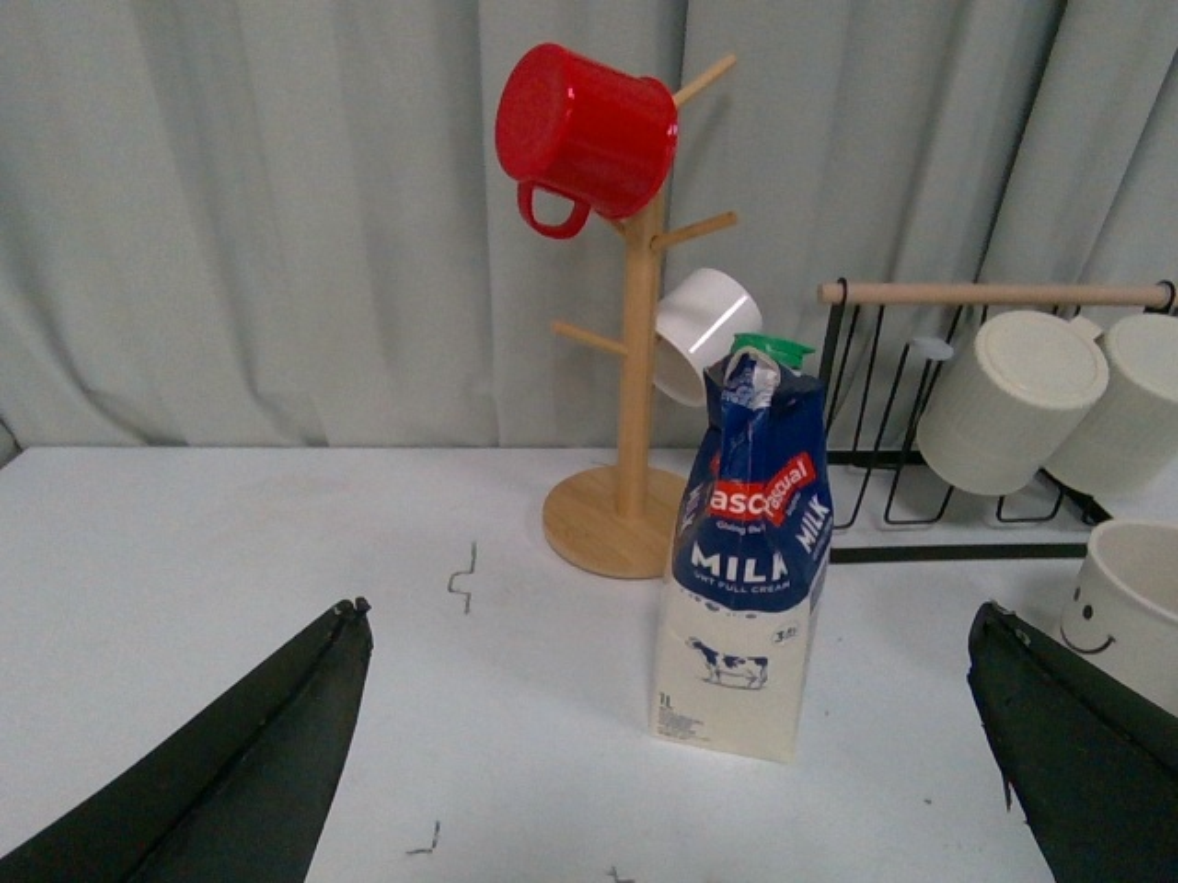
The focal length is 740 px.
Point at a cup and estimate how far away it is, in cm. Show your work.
Location: (586, 133)
Endpoints: (496, 121), (663, 179)
Apparent size = sqrt((663 - 496)**2 + (179 - 121)**2) = 177 px
Real size ~ 9.0 cm
Distance from the camera = focal length * real size / apparent size = 740 * 9.0 / 177 = 37.6 cm
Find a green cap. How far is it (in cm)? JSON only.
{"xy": [779, 348], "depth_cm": 30.2}
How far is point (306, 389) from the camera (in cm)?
58.0
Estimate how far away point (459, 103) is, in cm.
46.2
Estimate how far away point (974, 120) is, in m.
0.465
